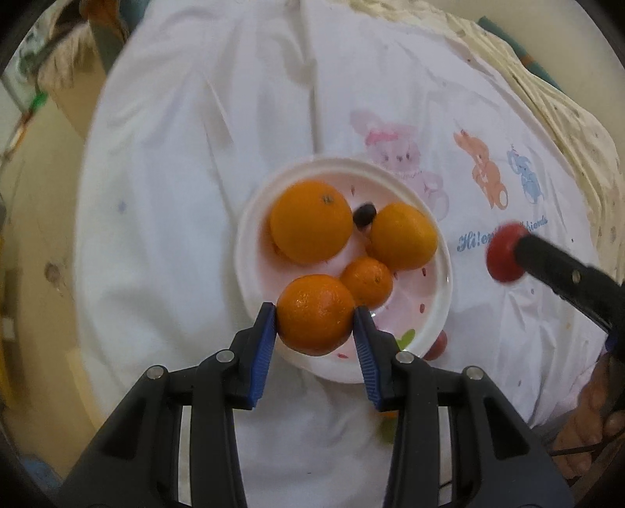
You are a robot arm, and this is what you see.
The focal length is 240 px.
What's the additional depth of the spot at pixel x=296, y=445 compared with the orange at x=315, y=312? about 3.8 cm
Which has more distance from the camera: the spot at pixel x=482, y=179 or the spot at pixel x=485, y=125? the spot at pixel x=485, y=125
The plate at x=437, y=313 — depth? about 19.7 cm
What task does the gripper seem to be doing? Picking up or placing an orange fruit at the plate.
Of the spot at pixel x=472, y=371 and the spot at pixel x=508, y=256, which sits deeper in the scene? the spot at pixel x=508, y=256
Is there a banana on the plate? No, there isn't.
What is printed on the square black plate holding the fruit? The plate is round and pale, not square and black; it has small red and green marks.
